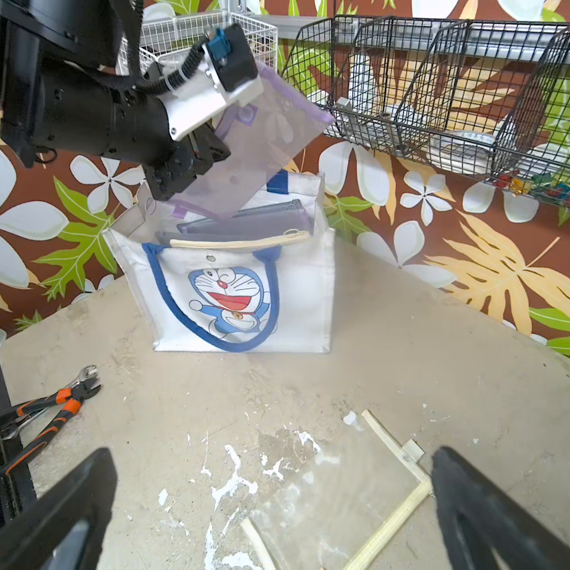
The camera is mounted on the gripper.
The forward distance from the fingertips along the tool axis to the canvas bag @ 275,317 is 0.31 m.
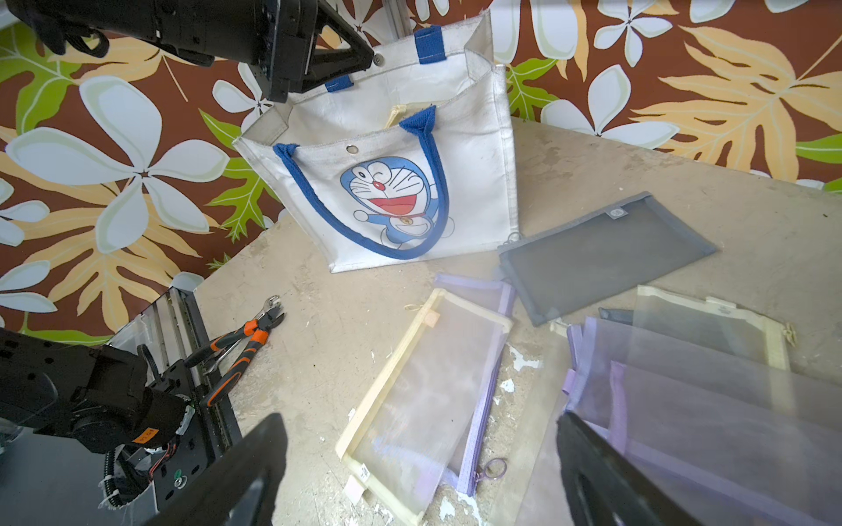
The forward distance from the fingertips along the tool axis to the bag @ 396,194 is 0.30 m.
